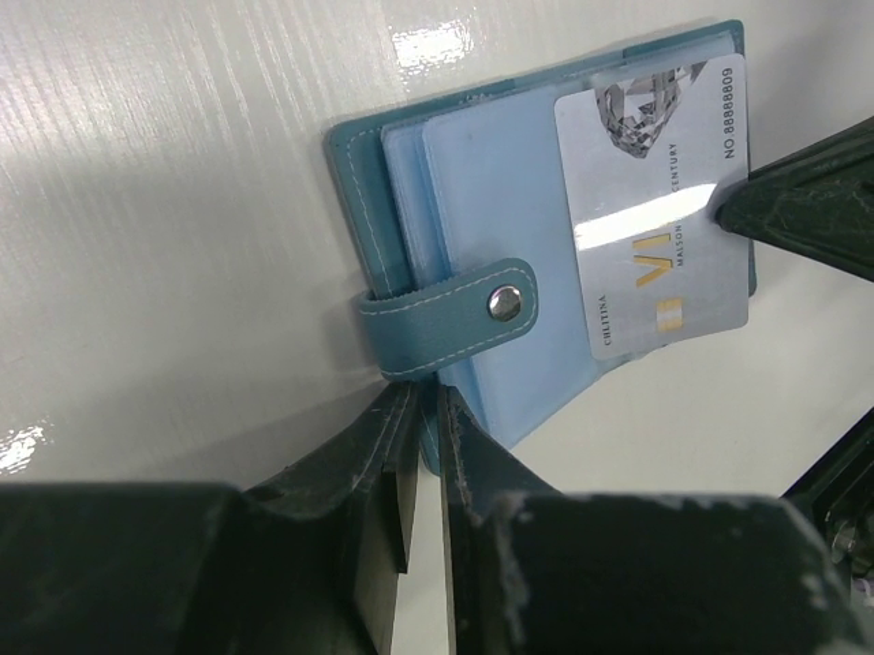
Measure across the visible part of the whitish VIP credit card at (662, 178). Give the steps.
True span ≈ 9.0 cm
Endpoints: (647, 75), (687, 337)
Span in pixels = √((687 − 647)² + (337 − 75)²) = 265 px
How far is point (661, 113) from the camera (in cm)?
16.1
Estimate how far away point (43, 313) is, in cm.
10.6
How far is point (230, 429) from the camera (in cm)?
13.1
